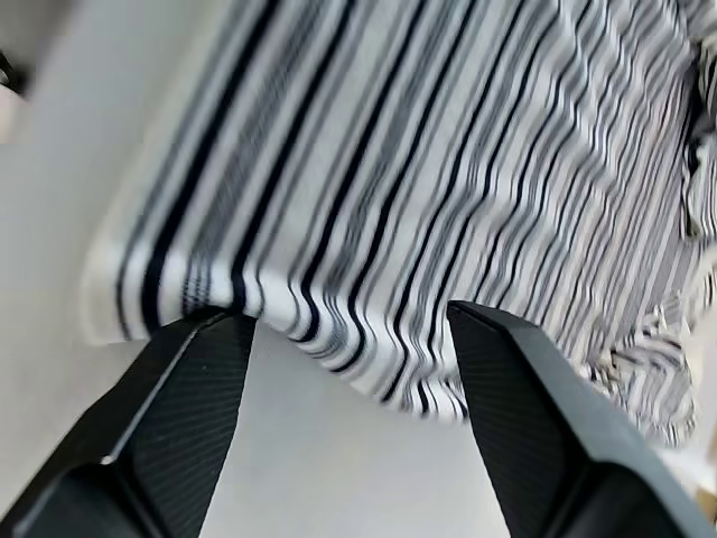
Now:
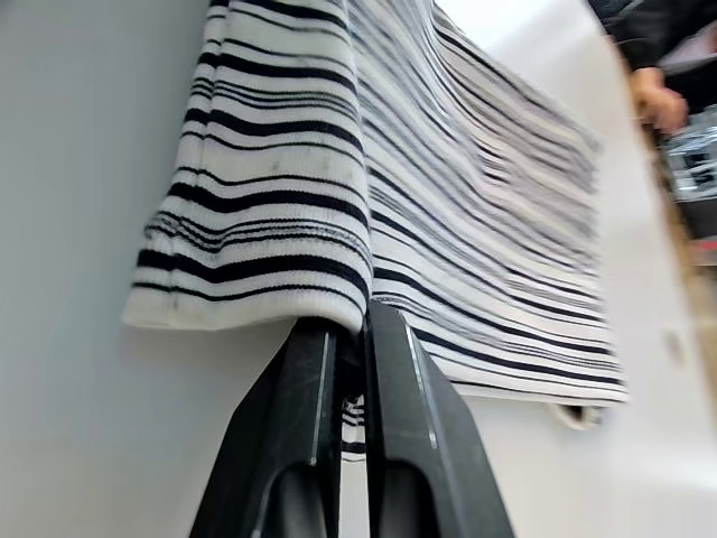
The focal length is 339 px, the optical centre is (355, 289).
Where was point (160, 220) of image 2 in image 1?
moved
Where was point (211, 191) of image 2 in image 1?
moved
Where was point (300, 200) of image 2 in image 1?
moved
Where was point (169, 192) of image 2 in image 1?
moved
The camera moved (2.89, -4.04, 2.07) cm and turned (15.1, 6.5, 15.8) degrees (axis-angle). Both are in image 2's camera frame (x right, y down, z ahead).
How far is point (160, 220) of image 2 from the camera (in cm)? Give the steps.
Same point in image 1: it moved, so can't triangulate
Depth ~ 8.8 cm
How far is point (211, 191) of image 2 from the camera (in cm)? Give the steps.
Same point in image 1: it moved, so can't triangulate
Depth ~ 9.2 cm
